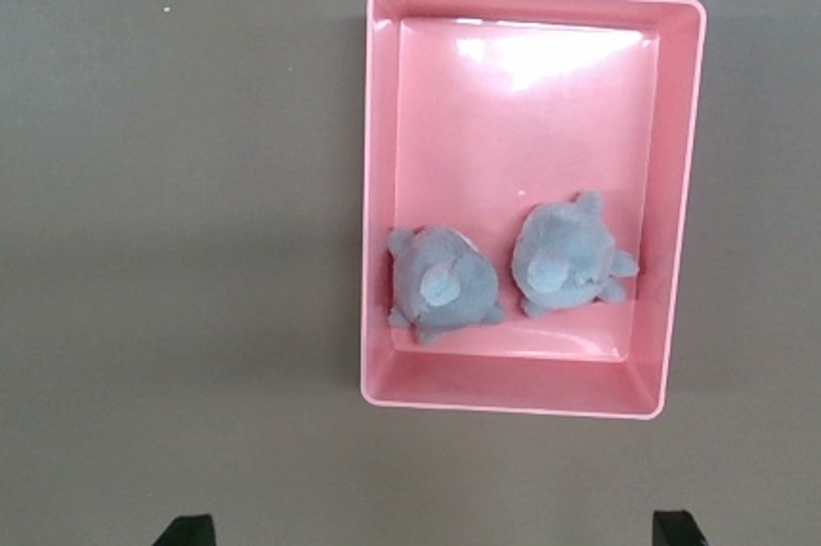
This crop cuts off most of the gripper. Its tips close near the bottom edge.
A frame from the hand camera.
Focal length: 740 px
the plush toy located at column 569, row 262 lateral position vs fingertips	Right by 8.3 cm.
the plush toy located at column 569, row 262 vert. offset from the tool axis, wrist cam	Up by 0.6 cm.
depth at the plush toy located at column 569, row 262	58.9 cm.
